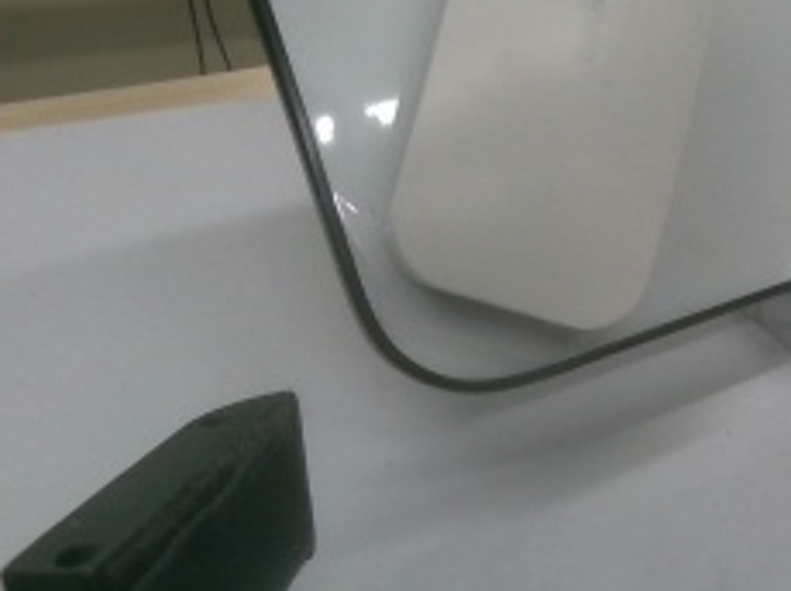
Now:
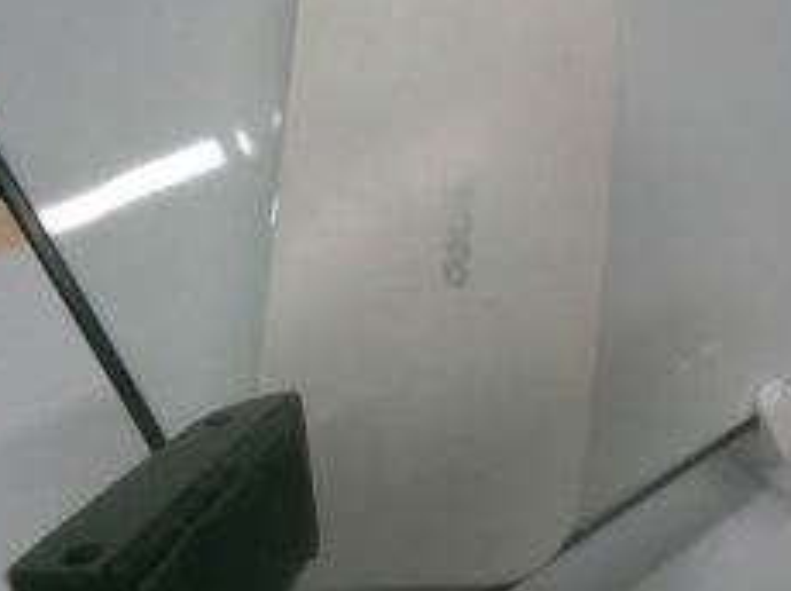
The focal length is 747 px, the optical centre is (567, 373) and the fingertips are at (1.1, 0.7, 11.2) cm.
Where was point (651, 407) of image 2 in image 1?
[713, 245]
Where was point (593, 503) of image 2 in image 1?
[651, 308]
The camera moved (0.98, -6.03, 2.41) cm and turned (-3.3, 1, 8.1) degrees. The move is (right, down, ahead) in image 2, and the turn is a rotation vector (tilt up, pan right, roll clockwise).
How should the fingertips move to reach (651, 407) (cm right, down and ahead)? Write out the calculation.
In image 1: (713, 245)
Lens distortion: small
Without the rotation = (713, 245) rotated by (3.3, -1, -8.1) degrees = (679, 182)
Shift in y = 182 - 407 = -225 px
Pixels from centre = 182 - 373 = -191 px
Depth = (focal length * move down - pixels from centre * move ahead) / shift = (747 * (-6.03) - (-191) * 2.41) / (-225) = (-4504.41 - (-460.31)) / (-225) = -4044.1 / (-225) = 18.0 cm
Right of the camera = (x - centre x) * depth / focal length = (651 - 567) * 18.0 / 747 = 2.0 cm
Down from the camera = (y - centre y) * depth / focal length = (407 - 373) * 18.0 / 747 = 0.8 cm
From the fingertips = (right, down, depth) - fingertips = (2.0, 0.8, 18.0) - (1.1, 0.7, 11.2) = (0.9, 0.1, 6.8) cm
Is that point where the fingertips would close? no
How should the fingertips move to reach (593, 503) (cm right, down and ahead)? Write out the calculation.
In image 1: (651, 308)
Lens distortion: small
Without the rotation = (651, 308) rotated by (3.3, -1, -8.1) degrees = (625, 254)
Shift in y = 254 - 503 = -249 px
Pixels from centre = 254 - 373 = -119 px
Depth = (focal length * move down - pixels from centre * move ahead) / shift = (747 * (-6.03) - (-119) * 2.41) / (-249) = (-4504.41 - (-286.79)) / (-249) = -4217.62 / (-249) = 16.9 cm
Right of the camera = (x - centre x) * depth / focal length = (593 - 567) * 16.9 / 747 = 0.6 cm
Down from the camera = (y - centre y) * depth / focal length = (503 - 373) * 16.9 / 747 = 2.9 cm
From the fingertips = (right, down, depth) - fingertips = (0.6, 2.9, 16.9) - (1.1, 0.7, 11.2) = (-0.5, 2.2, 5.7) cm
Is that point where the fingertips would close? no
